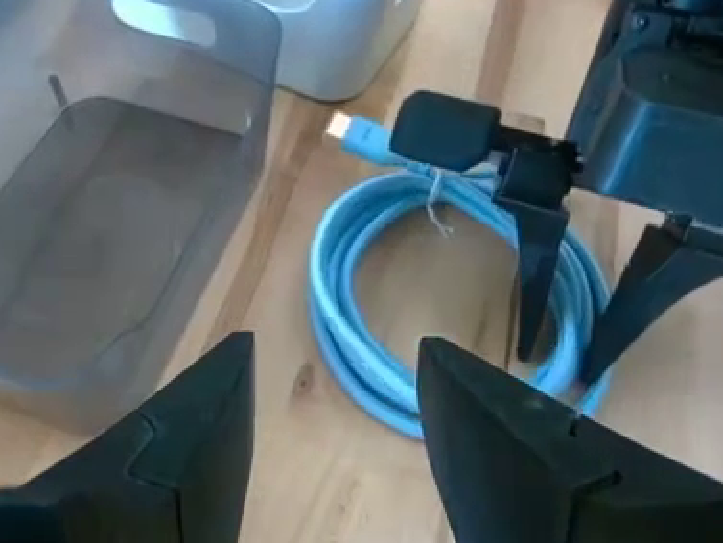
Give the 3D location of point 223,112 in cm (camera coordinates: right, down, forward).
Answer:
(-7.8, -8.9, 33.9)

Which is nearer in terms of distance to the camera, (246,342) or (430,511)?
(246,342)

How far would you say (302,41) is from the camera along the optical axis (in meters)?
0.327

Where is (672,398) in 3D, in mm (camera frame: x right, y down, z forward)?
(134, 55, 291)

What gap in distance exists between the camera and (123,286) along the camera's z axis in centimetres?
28.3

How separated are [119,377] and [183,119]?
15.2cm

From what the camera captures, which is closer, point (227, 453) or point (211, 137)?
point (227, 453)

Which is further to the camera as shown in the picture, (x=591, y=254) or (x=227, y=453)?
(x=591, y=254)

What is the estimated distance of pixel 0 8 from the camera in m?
0.278

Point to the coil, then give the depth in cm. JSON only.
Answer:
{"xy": [363, 277], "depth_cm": 30.3}

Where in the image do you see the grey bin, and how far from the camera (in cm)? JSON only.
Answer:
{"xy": [27, 208], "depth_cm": 29.9}

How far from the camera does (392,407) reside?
0.876 feet

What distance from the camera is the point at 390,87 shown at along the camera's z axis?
0.369 metres

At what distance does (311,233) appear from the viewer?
31.1 cm

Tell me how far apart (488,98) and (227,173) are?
160 mm

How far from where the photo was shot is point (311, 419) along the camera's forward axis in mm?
266

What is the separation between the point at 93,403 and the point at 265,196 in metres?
0.133

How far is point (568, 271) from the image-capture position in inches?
11.99

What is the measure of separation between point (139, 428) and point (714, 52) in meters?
0.226
